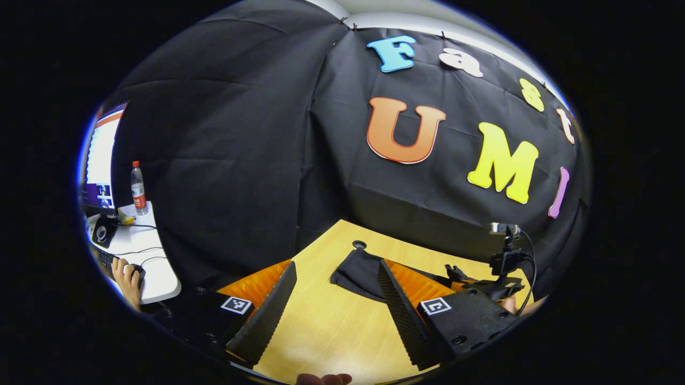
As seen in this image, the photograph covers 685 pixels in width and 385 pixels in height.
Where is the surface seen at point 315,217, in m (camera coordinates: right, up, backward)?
(-0.127, -0.124, -0.837)

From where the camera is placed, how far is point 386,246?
635 mm

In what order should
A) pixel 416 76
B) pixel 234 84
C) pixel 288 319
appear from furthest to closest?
1. pixel 416 76
2. pixel 234 84
3. pixel 288 319

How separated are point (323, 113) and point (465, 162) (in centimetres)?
62.4

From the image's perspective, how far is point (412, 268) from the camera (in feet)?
1.685

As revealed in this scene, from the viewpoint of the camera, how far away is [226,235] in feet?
2.071

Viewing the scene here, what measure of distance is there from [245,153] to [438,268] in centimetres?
89.5

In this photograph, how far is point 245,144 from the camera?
554 millimetres

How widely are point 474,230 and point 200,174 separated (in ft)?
3.657

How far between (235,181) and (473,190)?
92.9 centimetres

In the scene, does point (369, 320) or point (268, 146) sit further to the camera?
point (268, 146)

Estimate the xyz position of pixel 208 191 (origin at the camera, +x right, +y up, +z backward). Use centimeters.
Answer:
(-51.6, 2.1, -52.3)

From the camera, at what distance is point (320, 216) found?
0.832m

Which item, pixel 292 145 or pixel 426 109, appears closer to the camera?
pixel 426 109

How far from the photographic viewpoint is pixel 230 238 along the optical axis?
2.131 ft

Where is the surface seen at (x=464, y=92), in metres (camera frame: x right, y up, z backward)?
(0.512, 0.487, -0.442)

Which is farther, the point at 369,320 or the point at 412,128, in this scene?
the point at 412,128

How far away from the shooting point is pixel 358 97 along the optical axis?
0.635 metres

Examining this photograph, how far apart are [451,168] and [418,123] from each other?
9.28 inches

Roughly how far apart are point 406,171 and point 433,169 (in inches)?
4.29

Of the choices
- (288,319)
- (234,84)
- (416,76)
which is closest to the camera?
(288,319)

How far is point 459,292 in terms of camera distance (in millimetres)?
67

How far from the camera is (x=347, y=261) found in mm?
483
